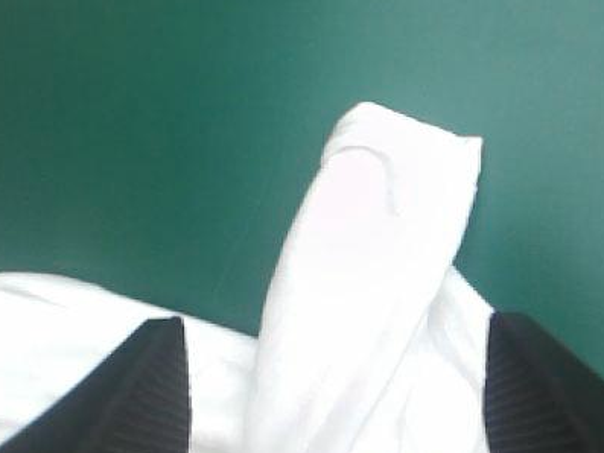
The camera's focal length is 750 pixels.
### does the camera sit more than 12 centimeters from the spot at pixel [96, 329]
Yes or no?
yes

### what depth is the spot at pixel [350, 309] at
[centimetres]
~21.4 centimeters

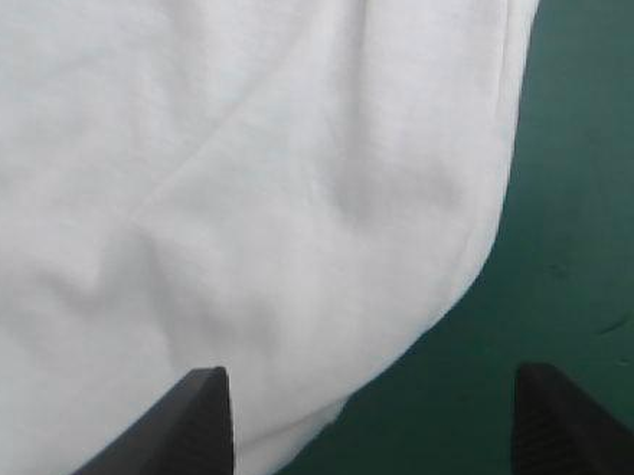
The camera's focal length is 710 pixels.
### does the camera sit more than 10 centimeters from the spot at pixel [551, 133]
Yes or no?
yes

### what depth is the spot at pixel [492, 436] at
[centimetres]
~19.3 centimeters

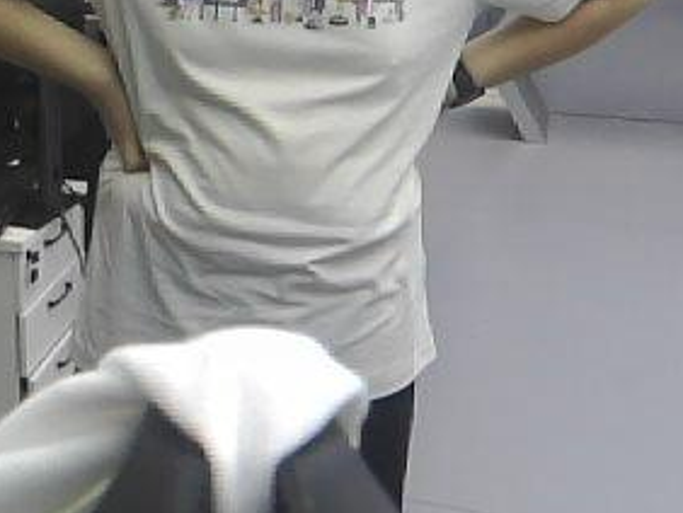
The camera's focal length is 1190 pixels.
### does the camera sit more than 300 centimeters from the spot at pixel [243, 206]
Yes or no?
no

### what depth is the spot at pixel [621, 303] at
[centimetres]
~352.8 centimeters

